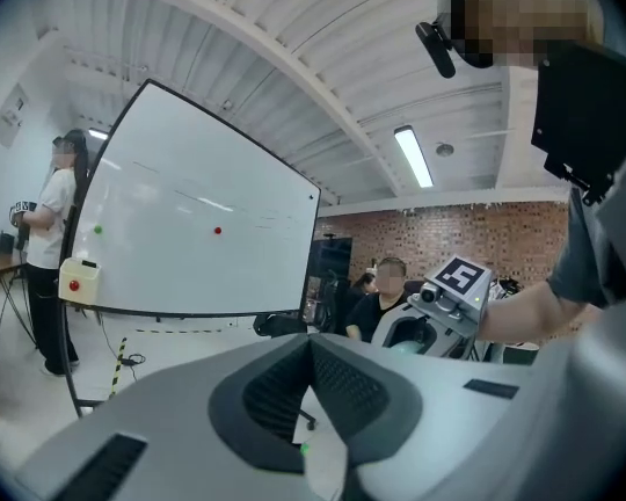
What depth would a depth sensor at the camera report for the spot at (282, 100) (metres)? Just the number.
Answer: 2.13
Report the depth value at the spot at (329, 97). Give it in metres. Just the number.
Answer: 1.87
Please tell me whether the spot at (296, 146) or the spot at (277, 234) is farther from the camera.
Answer: spot at (296, 146)
quick q: the spot at (295, 262) farther from cam than the spot at (253, 313)?
Answer: Yes.
Estimate the distance between the camera and the spot at (255, 137). Give it in metres. Just the number.
Answer: 3.07
